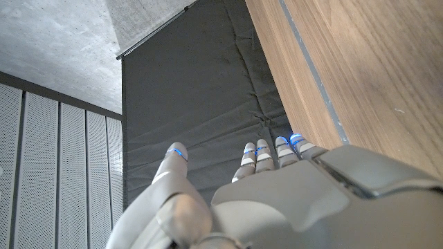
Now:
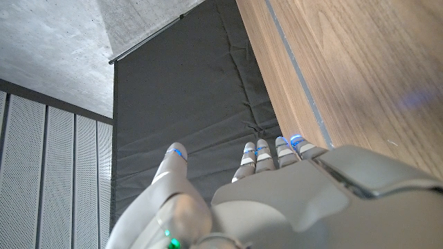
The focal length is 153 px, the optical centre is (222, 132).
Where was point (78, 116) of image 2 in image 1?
[88, 112]
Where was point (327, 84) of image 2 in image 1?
[335, 61]
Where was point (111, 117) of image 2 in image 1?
[119, 113]
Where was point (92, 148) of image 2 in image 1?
[103, 142]
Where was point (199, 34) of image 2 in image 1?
[204, 25]
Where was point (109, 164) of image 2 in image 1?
[119, 158]
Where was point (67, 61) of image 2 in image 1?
[77, 58]
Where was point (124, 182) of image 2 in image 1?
[135, 173]
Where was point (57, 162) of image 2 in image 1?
[71, 157]
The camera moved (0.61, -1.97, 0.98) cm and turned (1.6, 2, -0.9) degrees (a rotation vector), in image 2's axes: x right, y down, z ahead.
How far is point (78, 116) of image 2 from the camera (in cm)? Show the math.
Match in image 1: (88, 112)
Lens distortion: small
Corrected for the turn = (88, 112) rotated by (-1.6, -2, 0.9) degrees = (79, 114)
Parallax in y = 114 - 116 = -2 px, too small to triangulate
Depth ~ 141.8 cm
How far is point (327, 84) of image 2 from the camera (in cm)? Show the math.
Match in image 1: (335, 61)
Lens distortion: small, but non-square pixels can throw off triangulation
Depth ~ 19.8 cm
